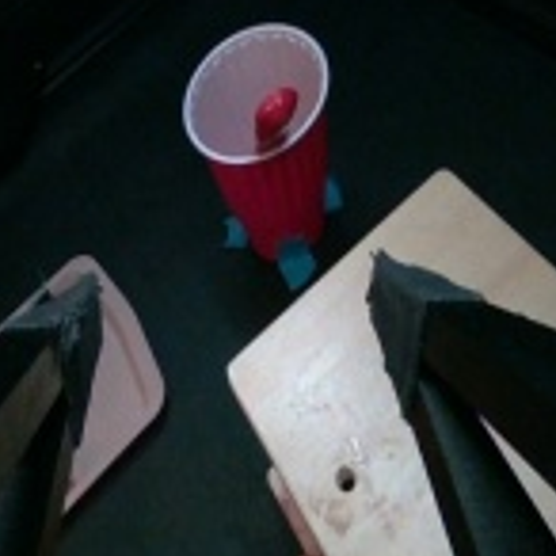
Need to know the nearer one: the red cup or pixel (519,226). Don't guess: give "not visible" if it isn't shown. The red cup.
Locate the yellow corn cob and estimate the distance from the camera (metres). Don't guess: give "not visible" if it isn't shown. not visible
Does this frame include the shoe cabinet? No.
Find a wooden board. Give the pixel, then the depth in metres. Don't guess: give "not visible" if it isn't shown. (371,424), 0.278 meters
